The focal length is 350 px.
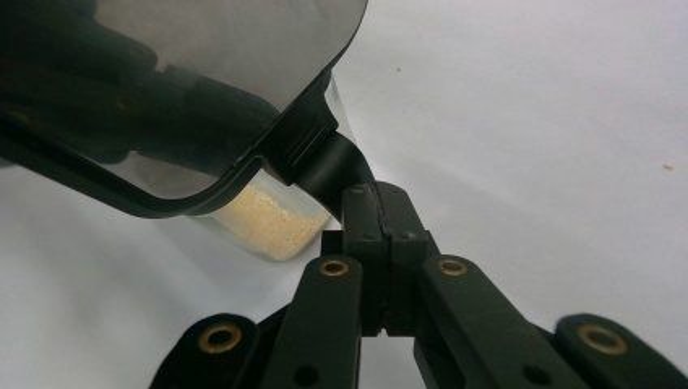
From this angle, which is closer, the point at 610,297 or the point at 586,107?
the point at 610,297

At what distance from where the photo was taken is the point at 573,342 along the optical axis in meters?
0.05

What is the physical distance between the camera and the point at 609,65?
0.542 feet

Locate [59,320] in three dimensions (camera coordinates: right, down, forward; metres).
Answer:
(-0.151, 0.067, 0.186)

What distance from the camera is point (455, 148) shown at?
0.17 metres

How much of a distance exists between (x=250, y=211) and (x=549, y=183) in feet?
0.46

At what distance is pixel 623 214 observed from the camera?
13.7 centimetres

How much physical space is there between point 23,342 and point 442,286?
23.1 centimetres

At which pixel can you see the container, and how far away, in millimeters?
[268,222], 177 millimeters

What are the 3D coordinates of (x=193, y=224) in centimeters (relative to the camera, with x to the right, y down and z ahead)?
(-8.0, 1.6, 18.9)

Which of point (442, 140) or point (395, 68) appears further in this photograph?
point (395, 68)

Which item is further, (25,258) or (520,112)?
(25,258)

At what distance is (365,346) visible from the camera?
0.464 ft

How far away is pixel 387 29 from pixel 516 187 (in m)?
0.12

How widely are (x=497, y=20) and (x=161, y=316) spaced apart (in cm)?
23.5

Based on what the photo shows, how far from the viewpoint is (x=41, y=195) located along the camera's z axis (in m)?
0.23

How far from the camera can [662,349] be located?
117mm

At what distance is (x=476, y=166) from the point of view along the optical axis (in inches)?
6.34
